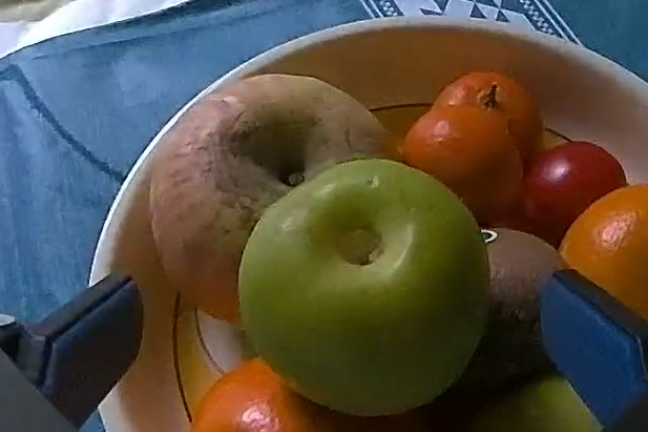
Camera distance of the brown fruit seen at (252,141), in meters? 0.204 m, roughly.
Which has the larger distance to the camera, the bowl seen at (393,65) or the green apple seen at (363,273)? The bowl, I'd say.
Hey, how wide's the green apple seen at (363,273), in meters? It's about 0.051 m across.
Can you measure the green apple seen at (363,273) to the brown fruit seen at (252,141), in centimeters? The distance is about 6.6 cm.
